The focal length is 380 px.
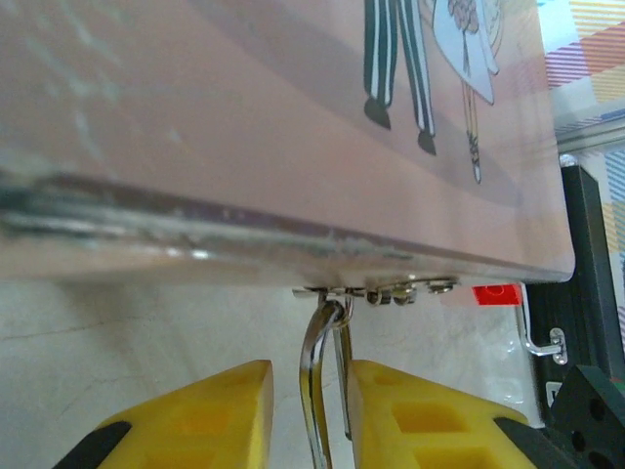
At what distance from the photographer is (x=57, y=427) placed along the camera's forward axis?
9.0 cm

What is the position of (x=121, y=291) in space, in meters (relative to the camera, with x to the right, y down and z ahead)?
(-0.051, 0.015, 0.105)

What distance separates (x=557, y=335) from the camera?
0.39 metres

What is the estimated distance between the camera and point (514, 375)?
14.12 inches

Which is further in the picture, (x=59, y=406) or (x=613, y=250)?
(x=613, y=250)

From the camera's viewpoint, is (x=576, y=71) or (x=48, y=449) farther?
(x=576, y=71)

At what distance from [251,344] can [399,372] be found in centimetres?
6.7

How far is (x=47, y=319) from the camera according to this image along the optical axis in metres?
0.09

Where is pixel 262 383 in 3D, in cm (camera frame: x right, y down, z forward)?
(-0.9, 2.9, 7.6)

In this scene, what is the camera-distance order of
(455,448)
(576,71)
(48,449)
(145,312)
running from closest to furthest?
(455,448) → (48,449) → (145,312) → (576,71)

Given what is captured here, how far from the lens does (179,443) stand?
2.30 inches

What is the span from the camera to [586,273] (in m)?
0.38

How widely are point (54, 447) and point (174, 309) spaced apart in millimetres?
43

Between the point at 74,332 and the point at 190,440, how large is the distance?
54 millimetres

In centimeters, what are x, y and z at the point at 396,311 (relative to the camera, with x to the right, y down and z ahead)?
(5.0, 4.2, 21.3)

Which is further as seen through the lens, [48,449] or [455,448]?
[48,449]

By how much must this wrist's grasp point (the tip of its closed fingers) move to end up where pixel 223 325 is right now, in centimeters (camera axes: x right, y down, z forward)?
(-2.9, -0.5, 3.5)

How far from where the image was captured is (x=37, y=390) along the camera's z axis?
0.288 ft

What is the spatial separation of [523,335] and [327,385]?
0.31 m

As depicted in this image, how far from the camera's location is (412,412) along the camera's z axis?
70 millimetres

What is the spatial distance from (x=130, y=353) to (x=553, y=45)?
60.4 cm

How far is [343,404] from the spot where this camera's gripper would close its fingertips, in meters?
0.08

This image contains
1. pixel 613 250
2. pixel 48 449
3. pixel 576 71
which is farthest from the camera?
pixel 613 250

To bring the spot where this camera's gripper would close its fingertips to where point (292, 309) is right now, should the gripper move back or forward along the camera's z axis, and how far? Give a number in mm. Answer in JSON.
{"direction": "forward", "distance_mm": 60}

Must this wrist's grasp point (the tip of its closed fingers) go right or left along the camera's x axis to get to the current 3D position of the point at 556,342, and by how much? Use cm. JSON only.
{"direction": "right", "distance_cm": 25.3}

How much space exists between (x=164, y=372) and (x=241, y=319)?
31 mm

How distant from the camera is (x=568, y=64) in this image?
1.724 feet
